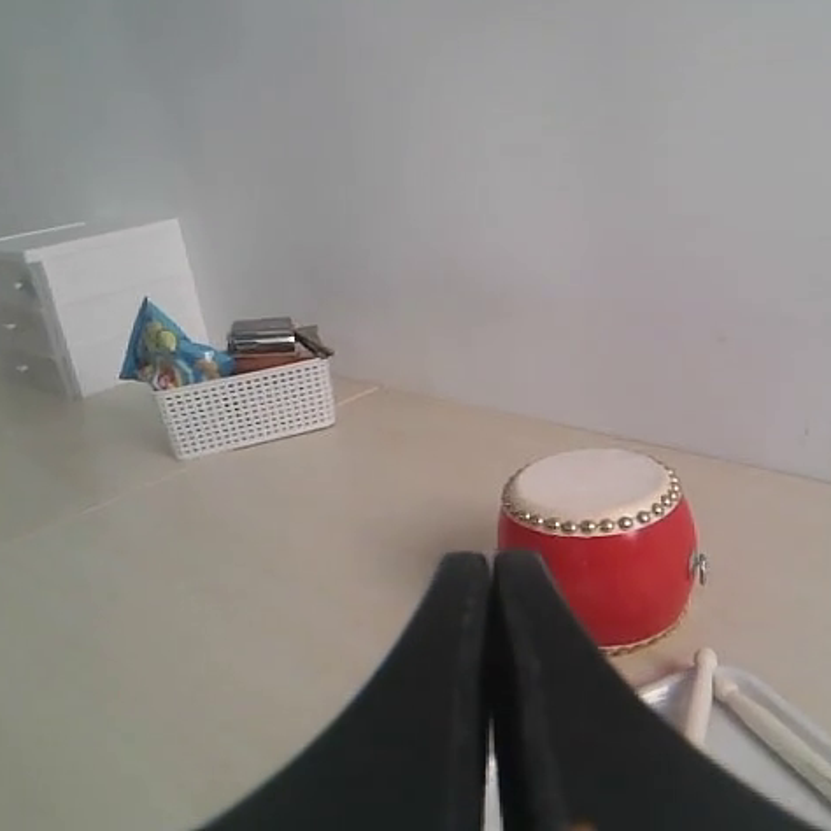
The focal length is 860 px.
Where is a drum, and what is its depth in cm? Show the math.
Position in the image: (603, 514)
Endpoints: (538, 461), (686, 608)
Size in the image = √((686 − 538)² + (608 − 461)²) = 209 px
Physical size ≈ 14.4 cm
Distance = focal length × physical size ÷ size in the image = 860 × 14.4 ÷ 209 = 59.3 cm
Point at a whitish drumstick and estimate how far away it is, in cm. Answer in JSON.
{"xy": [823, 777], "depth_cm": 45.3}
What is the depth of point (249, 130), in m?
1.23
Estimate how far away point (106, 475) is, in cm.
104.4
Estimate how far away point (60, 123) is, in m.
1.66
